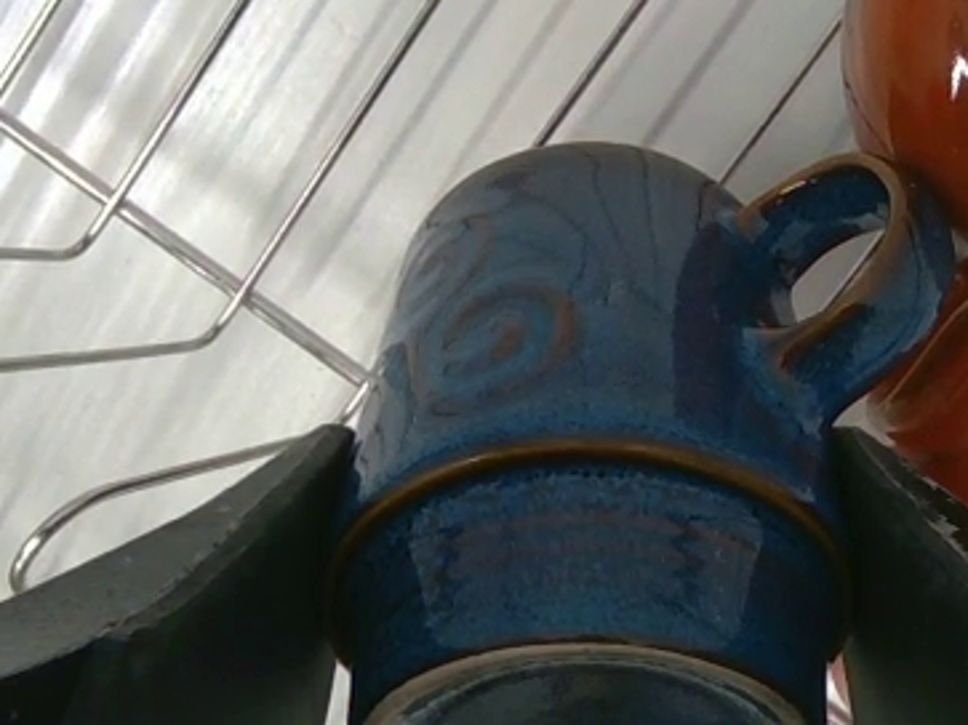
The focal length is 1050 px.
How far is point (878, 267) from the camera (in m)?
0.127
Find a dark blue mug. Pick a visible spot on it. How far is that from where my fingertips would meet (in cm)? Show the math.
Where the fingertips would meet: at (592, 447), depth ≈ 14.9 cm
Dark blue mug: at (593, 587), depth ≈ 9.7 cm
Ahead = object depth - fingertip depth = 9.7 - 14.9 = -5.2 cm
Right of the fingertips ≈ 0.1 cm
Down from the fingertips ≈ 0.6 cm
Total distance = √(ahead² + right² + down²) = √((-5.2)² + 0.1² + 0.6²) = 5.2 cm
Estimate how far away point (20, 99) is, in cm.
22.1
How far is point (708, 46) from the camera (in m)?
0.208
